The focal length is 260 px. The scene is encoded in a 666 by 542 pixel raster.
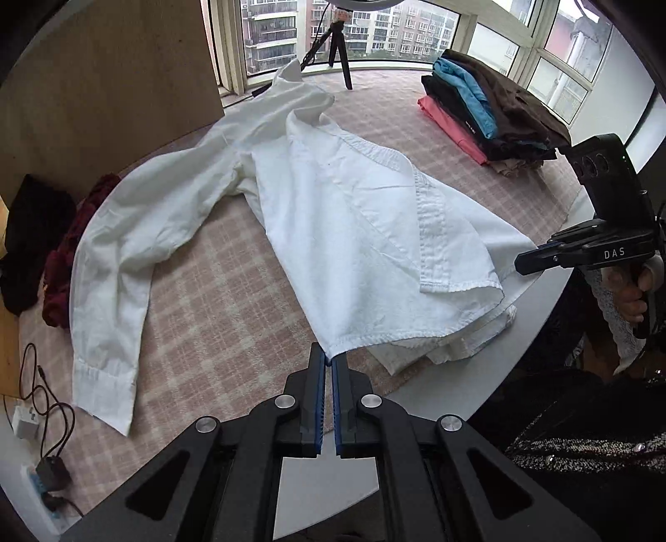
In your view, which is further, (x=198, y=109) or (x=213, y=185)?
(x=198, y=109)

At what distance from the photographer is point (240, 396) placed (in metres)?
0.206

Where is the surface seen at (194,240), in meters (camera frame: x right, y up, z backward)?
(-0.164, 0.049, -0.277)

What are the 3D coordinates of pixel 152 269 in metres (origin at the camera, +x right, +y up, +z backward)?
(-0.212, 0.014, -0.253)

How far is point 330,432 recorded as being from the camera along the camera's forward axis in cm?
20.2

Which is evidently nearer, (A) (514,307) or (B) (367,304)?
(B) (367,304)

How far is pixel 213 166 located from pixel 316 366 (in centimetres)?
32.3

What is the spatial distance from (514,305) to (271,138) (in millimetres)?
413

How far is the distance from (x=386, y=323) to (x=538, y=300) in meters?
0.296

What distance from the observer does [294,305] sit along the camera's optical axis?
0.816ft

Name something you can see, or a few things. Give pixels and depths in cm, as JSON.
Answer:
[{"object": "pink plaid cloth", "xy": [217, 300], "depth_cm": 24.6}]

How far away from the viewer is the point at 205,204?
287mm

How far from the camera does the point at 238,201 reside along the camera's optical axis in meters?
0.306

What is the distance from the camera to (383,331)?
0.141m

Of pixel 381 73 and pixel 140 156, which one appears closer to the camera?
pixel 140 156

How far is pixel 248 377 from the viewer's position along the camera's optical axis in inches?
8.45

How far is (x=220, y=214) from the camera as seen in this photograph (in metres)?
0.295

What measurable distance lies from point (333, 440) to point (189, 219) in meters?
0.291
